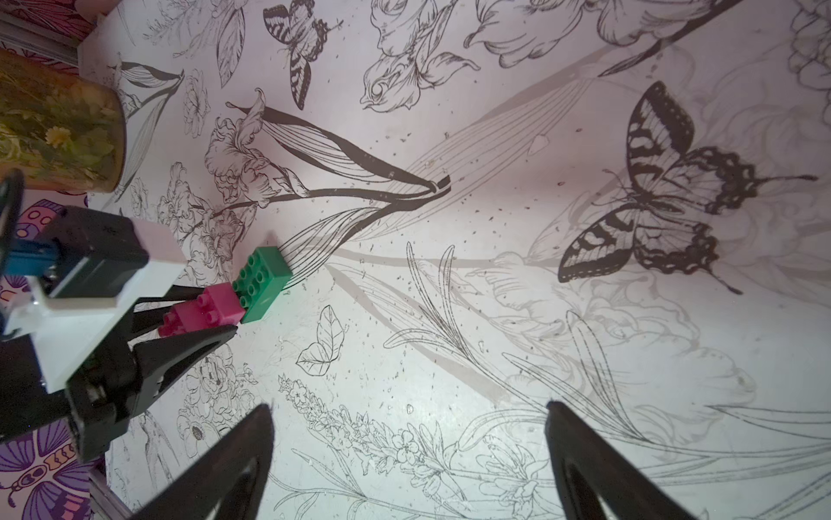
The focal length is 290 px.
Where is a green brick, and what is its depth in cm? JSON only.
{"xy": [261, 282], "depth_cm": 24.2}
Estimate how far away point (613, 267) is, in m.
0.141
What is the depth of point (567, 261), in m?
0.150
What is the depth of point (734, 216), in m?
0.120
